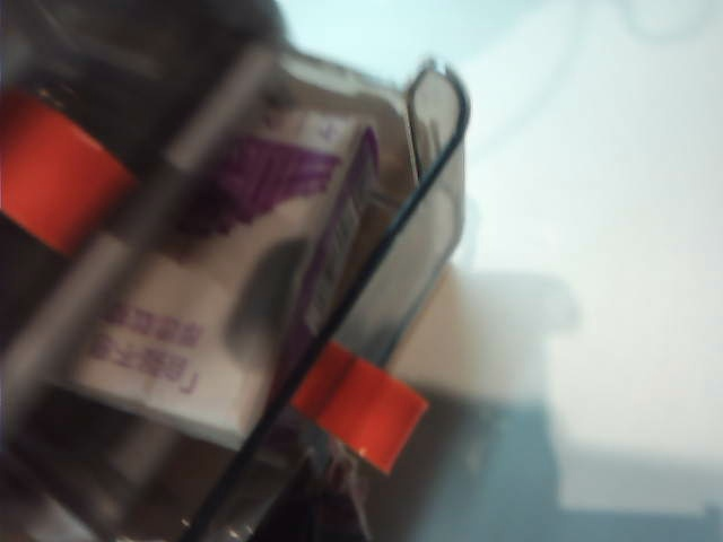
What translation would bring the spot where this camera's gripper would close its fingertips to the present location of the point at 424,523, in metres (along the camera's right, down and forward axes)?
(0.029, 0.057, 0.100)

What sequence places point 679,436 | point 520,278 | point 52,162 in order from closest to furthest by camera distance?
point 52,162 < point 679,436 < point 520,278

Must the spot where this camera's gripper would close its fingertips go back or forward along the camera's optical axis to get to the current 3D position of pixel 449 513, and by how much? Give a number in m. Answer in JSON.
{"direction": "forward", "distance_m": 0.100}

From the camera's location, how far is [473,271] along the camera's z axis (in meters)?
0.238

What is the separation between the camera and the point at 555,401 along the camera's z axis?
20.5 centimetres

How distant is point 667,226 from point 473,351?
104 millimetres

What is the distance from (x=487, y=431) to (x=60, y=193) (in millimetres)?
176

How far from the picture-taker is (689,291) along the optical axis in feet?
0.706

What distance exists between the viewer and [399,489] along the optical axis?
0.202 metres

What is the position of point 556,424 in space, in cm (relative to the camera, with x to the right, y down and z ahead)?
(7.2, 5.9, 20.2)

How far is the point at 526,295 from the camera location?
0.748 feet

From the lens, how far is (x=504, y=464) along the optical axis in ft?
0.651

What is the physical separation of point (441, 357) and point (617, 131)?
14.7 cm

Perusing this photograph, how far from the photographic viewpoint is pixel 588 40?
290 mm

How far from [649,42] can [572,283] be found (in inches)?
6.09

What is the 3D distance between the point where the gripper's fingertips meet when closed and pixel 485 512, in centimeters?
12.2

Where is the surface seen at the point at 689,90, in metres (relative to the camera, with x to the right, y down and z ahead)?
(0.162, -0.092, 0.261)

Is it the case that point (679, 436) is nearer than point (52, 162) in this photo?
No

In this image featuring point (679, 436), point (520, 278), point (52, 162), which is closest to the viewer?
point (52, 162)

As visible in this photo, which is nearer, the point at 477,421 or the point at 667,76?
the point at 477,421

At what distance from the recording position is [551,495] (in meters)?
0.190

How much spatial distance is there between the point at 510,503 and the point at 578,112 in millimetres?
194

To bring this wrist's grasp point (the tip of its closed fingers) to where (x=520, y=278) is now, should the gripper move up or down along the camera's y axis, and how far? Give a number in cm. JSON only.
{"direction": "up", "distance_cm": 3.5}

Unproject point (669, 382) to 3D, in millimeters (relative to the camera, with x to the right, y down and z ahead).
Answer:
(116, 43, 201)

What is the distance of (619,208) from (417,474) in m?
0.151

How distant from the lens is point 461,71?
0.296 meters

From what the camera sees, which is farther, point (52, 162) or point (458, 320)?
point (458, 320)
